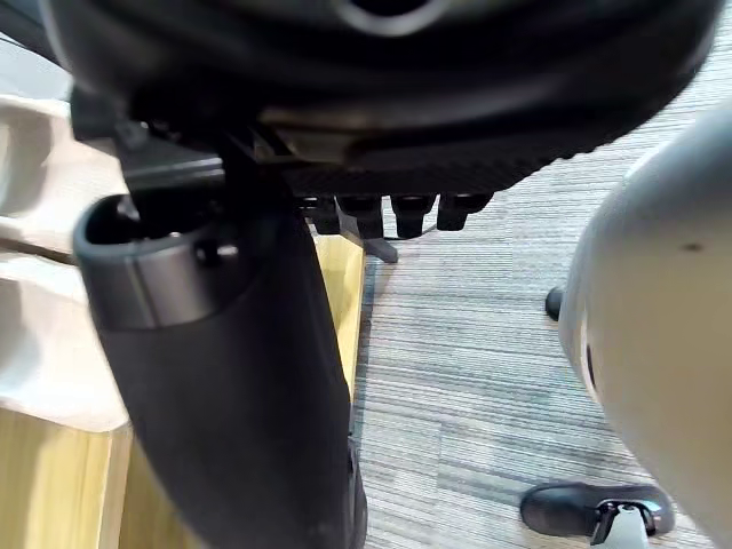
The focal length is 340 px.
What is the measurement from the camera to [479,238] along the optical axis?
59.4cm

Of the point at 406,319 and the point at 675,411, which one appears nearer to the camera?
the point at 675,411

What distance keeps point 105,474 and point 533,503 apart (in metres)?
0.530

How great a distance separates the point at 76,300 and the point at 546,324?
55.8cm

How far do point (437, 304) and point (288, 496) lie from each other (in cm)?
55.3

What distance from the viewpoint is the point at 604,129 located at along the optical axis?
5.1cm

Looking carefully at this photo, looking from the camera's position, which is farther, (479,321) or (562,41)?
(479,321)

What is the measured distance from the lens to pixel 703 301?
116mm

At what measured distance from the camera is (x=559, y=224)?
1.811 ft

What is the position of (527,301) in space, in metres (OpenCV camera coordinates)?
(0.245, 0.037, 0.553)

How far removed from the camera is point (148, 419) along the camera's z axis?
50 mm

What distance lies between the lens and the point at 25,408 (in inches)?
7.47

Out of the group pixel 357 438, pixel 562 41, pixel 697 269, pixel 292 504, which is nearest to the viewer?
pixel 562 41

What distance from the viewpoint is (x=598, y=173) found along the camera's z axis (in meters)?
0.543

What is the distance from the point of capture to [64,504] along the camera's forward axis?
211 mm

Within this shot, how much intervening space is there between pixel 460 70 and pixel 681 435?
0.161m

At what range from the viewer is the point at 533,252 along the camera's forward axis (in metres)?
0.560

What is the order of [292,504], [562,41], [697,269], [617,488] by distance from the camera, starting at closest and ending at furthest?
1. [562,41]
2. [292,504]
3. [697,269]
4. [617,488]

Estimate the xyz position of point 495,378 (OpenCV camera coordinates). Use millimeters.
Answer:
(194, 160, 552)

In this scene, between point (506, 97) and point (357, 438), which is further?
point (357, 438)

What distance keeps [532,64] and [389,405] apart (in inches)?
24.25

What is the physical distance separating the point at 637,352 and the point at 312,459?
147 millimetres

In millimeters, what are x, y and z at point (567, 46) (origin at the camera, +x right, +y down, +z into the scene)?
(22, -27, 40)
